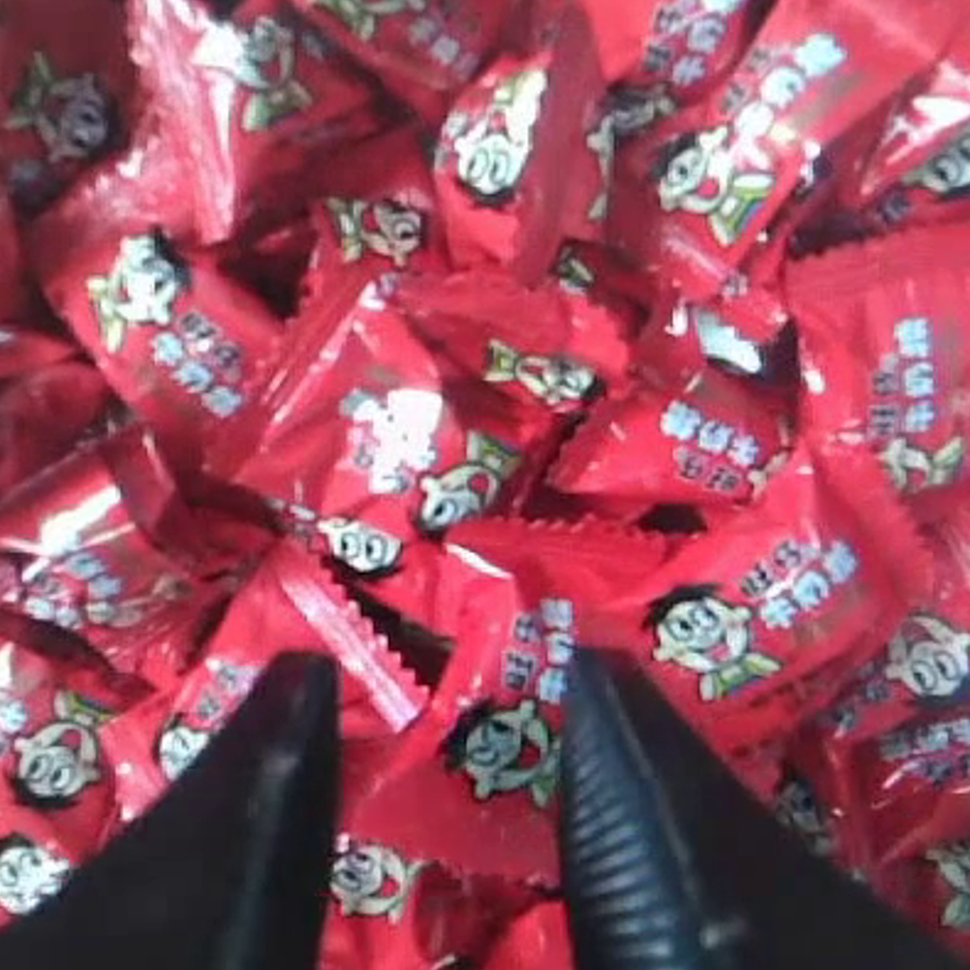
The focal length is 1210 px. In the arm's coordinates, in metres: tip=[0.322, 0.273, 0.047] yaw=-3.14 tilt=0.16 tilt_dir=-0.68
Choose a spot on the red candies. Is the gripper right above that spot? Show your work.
Red candies: pixel (413, 440)
Where the gripper would land: (476, 628)
Offset right in the image ≈ -0.009 m
Offset up in the image ≈ 0.021 m
Image right, in the arm's axes = (cos(yaw), sin(yaw)) = (cos(-3.14), sin(-3.14)) = (-1.000, -0.002)
Image up, in the arm's axes = (-sin(yaw), cos(yaw)) = (0.002, -1.000)
Move = offset right × image right + offset up × image up = -0.009 × (-1.000, -0.002) + 0.021 × (0.002, -1.000) = (0.009, -0.021) m
Target = tip + move = (0.322, 0.273) + (0.009, -0.021) = (0.331, 0.252) m
Length of the move = √(0.009² + (-0.021)²) = 0.023 m
Lined up (within 0.02 m)? 0.023 ≥ 0.02, so no
